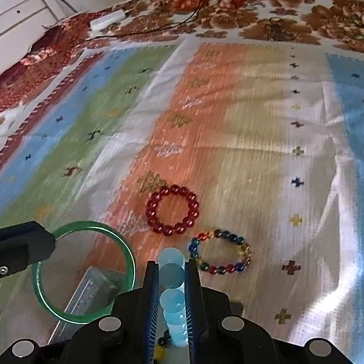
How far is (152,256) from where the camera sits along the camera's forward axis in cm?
30.2

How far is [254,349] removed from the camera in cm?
6.3

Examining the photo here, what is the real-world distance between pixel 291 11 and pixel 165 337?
36.68 inches

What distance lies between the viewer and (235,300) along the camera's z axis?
0.836ft

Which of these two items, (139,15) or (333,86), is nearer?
(333,86)

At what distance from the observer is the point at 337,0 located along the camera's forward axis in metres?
0.678

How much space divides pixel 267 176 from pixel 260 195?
33 mm

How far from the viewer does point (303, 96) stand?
46.0 cm

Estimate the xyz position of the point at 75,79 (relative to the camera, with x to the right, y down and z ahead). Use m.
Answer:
(-0.280, -0.276, 0.678)

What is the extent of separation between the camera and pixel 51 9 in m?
1.041

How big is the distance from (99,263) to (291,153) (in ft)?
0.947

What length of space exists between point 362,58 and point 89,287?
0.753m

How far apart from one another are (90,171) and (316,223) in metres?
0.325

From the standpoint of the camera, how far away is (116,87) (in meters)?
0.593

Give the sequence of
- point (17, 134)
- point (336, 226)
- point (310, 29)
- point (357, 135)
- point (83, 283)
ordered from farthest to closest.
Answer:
point (310, 29) → point (17, 134) → point (357, 135) → point (336, 226) → point (83, 283)

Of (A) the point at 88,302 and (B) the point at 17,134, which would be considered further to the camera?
(B) the point at 17,134

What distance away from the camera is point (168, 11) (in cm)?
88.4

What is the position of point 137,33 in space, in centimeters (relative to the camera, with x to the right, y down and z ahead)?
(-14.3, -49.7, 83.2)

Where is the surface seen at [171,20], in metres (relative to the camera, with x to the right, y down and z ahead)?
(-0.031, -0.544, 0.832)

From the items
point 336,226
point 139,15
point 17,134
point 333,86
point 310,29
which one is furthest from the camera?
point 139,15

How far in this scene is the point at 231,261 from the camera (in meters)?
0.286

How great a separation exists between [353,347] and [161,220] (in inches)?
10.20

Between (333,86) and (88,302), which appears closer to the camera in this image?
(88,302)
